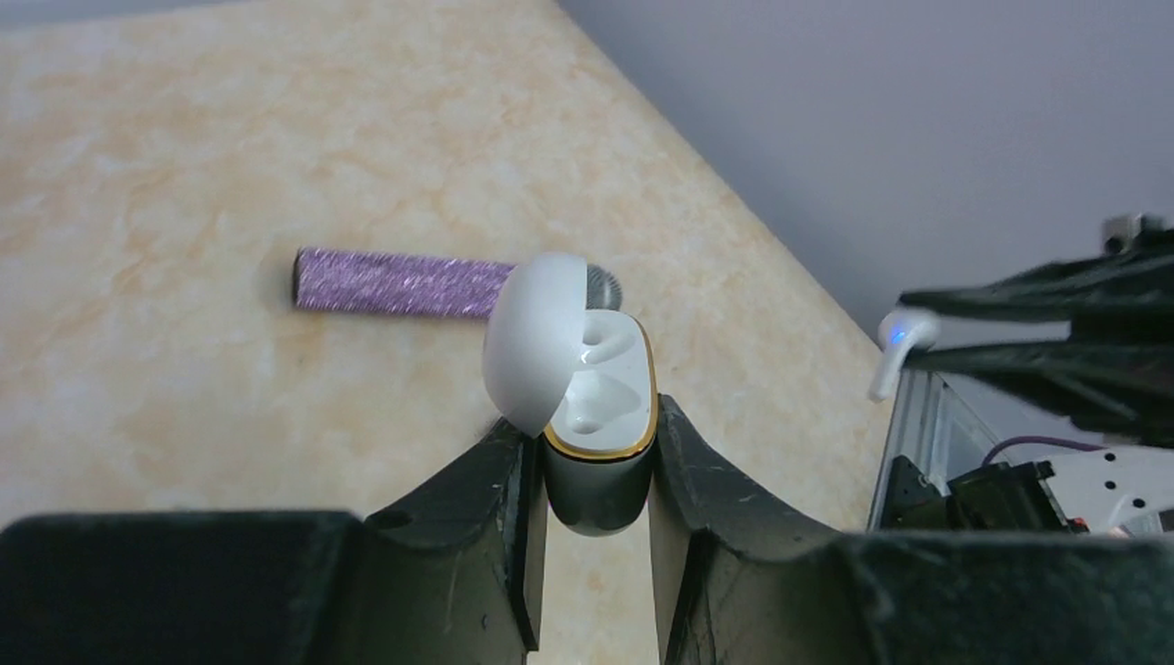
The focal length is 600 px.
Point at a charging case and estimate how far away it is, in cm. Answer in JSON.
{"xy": [568, 373], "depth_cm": 10.5}
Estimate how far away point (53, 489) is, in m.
0.268
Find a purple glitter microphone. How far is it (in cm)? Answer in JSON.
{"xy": [360, 283], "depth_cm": 36.6}
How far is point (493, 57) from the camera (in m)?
0.614
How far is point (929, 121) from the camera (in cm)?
66.8
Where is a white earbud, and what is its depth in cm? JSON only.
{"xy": [911, 326], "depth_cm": 18.2}
